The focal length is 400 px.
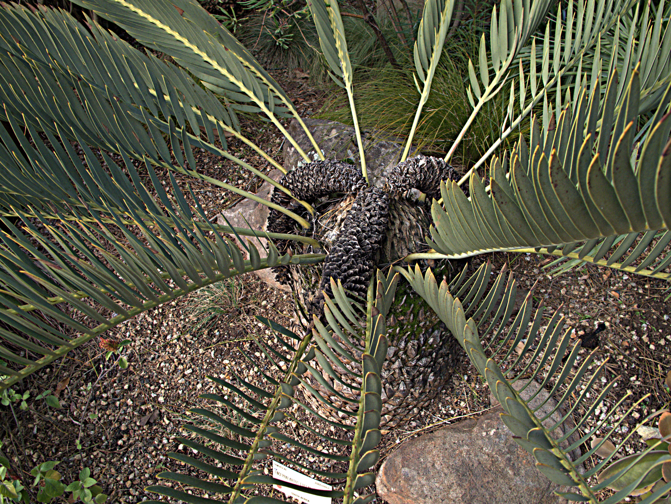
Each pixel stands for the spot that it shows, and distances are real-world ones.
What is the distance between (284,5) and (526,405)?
212cm

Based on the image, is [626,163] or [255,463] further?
[255,463]

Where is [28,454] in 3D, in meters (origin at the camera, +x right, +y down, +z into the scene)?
(-1.06, 0.70, 1.36)

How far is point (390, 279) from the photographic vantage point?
33.1 inches

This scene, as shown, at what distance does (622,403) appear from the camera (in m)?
1.20

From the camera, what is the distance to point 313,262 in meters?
0.99

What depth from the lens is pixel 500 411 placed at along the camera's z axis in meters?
1.19

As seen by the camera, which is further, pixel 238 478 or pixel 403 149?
pixel 403 149

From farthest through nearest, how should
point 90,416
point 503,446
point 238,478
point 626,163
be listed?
point 90,416, point 503,446, point 238,478, point 626,163

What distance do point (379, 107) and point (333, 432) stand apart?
1.25m

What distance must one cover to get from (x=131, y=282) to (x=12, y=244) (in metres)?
0.15

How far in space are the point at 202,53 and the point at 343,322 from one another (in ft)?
2.91

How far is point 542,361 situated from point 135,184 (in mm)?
704

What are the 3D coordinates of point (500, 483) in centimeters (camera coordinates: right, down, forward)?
(45, 63, 108)

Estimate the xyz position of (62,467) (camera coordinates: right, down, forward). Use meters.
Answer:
(-0.93, 0.73, 1.34)

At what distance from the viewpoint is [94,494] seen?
125 centimetres

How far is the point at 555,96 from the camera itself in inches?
52.3

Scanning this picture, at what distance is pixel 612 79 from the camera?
488 mm

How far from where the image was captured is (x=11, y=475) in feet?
4.32

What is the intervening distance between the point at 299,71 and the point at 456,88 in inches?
37.9

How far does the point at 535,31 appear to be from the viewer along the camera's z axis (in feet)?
4.52

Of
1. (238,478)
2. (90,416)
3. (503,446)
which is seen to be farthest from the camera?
(90,416)

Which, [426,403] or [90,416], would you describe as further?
[90,416]
